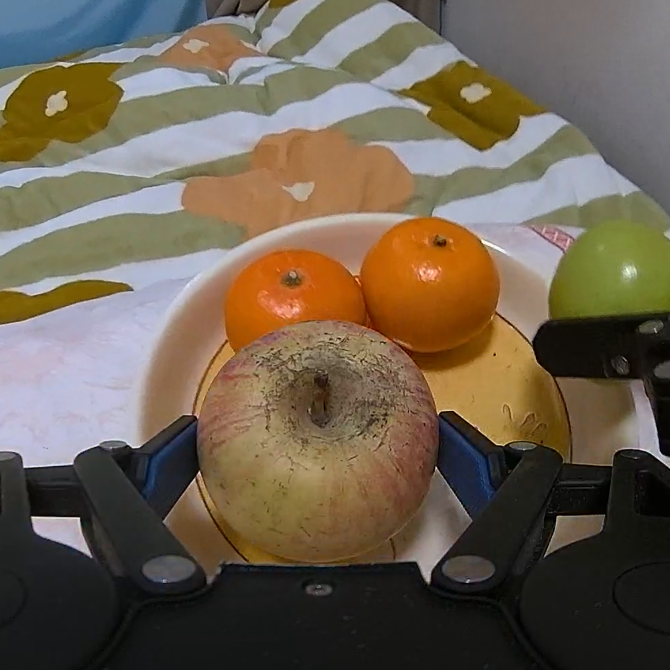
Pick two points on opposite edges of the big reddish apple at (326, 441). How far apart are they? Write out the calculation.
True span ≈ 6.6 cm
Endpoints: (197, 447), (438, 437)
Span in the image = sqrt((438 - 197)^2 + (447 - 437)^2) = 241 px
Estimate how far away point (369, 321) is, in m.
0.218
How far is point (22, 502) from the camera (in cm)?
7.3
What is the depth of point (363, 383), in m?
0.134
